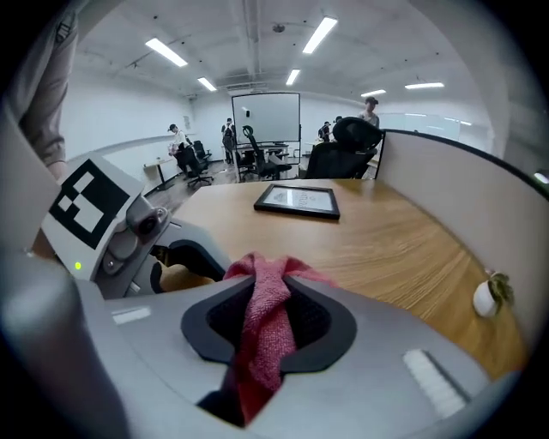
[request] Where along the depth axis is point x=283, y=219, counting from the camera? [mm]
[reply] Roughly 284 mm.
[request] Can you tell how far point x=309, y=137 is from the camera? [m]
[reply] 4.315 m, roughly.
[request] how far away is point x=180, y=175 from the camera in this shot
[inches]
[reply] Estimated at 158.9 in.
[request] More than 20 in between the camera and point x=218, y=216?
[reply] No.
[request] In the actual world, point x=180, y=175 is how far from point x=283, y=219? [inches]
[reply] Estimated: 209.8 in.
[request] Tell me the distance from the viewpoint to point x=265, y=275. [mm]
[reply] I'd say 94 mm.
